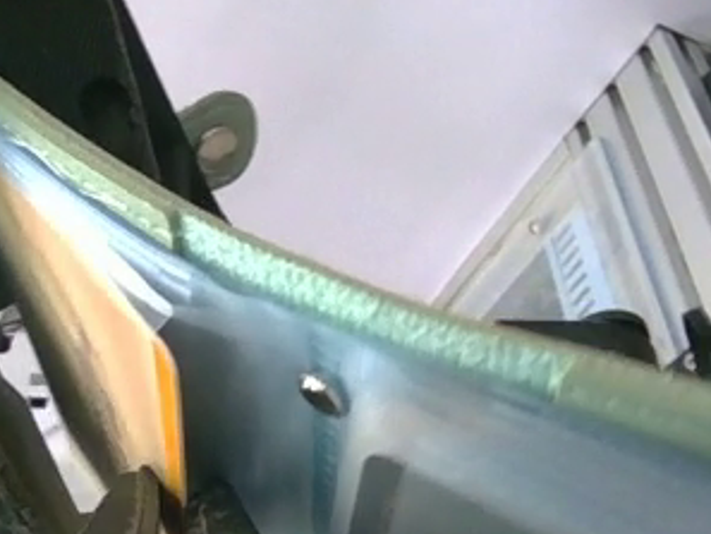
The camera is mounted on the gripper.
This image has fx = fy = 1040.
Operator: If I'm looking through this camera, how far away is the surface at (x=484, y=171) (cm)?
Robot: 72.6 cm
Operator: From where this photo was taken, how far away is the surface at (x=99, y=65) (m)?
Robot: 0.141 m
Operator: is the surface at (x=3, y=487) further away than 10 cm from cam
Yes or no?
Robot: yes
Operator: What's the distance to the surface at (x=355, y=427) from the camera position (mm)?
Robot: 116 mm
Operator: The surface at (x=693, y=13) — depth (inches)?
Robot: 25.5 in
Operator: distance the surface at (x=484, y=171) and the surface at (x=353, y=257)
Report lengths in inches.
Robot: 4.5 in
